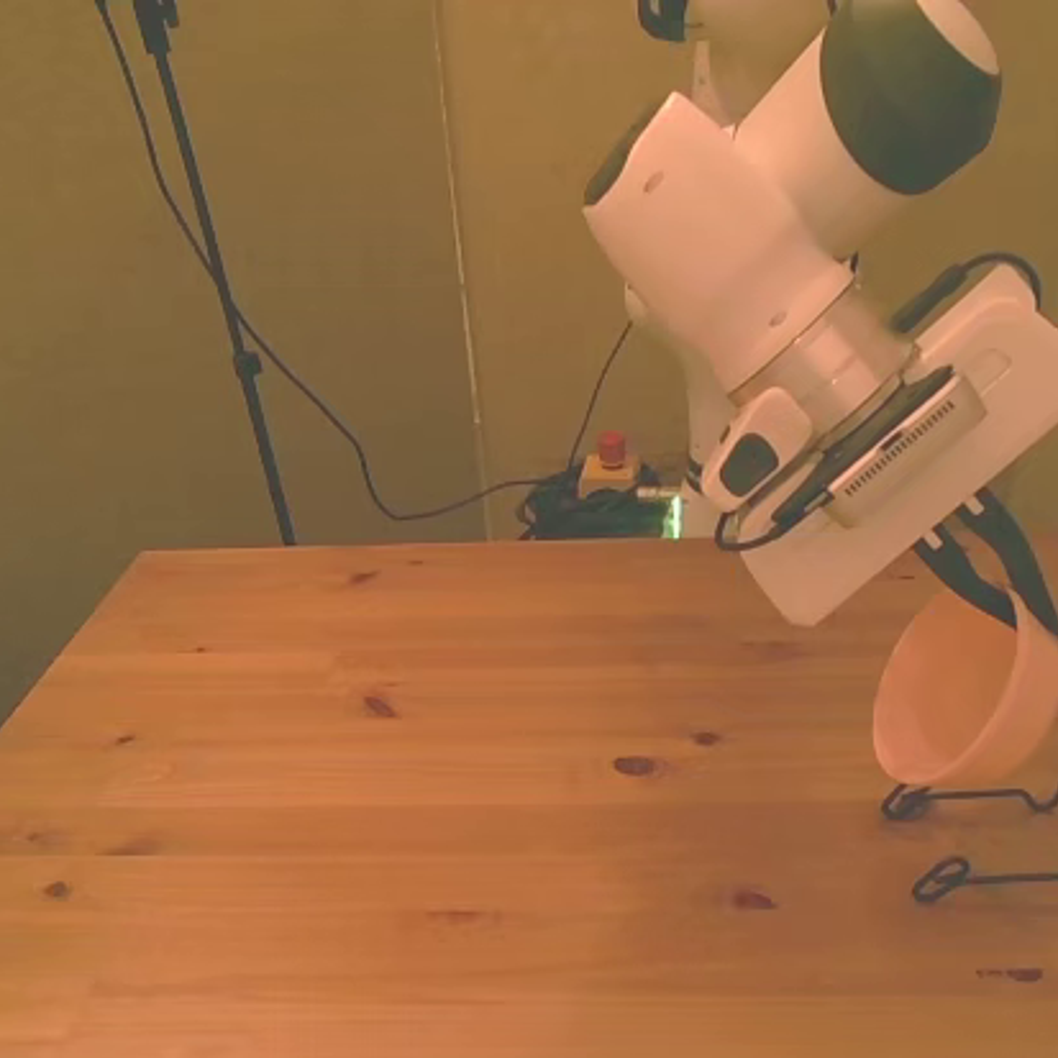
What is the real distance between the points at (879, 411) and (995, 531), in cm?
9.4
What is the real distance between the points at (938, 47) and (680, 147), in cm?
12.5
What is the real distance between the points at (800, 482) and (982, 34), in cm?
22.6
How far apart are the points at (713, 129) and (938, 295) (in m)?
0.139
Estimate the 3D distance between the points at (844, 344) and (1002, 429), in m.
0.098
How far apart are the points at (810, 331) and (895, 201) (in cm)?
9.5
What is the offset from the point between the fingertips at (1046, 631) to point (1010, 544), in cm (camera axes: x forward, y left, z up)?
-2.2, 2.9, 4.6
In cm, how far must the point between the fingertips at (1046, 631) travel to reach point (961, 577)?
6.1
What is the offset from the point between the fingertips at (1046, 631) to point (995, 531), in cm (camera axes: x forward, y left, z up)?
-2.3, 3.8, 5.3
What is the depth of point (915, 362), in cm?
50.9
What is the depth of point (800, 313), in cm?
48.6
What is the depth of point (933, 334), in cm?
51.1
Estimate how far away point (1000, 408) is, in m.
0.511
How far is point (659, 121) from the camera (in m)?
0.478
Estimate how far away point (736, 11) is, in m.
0.657
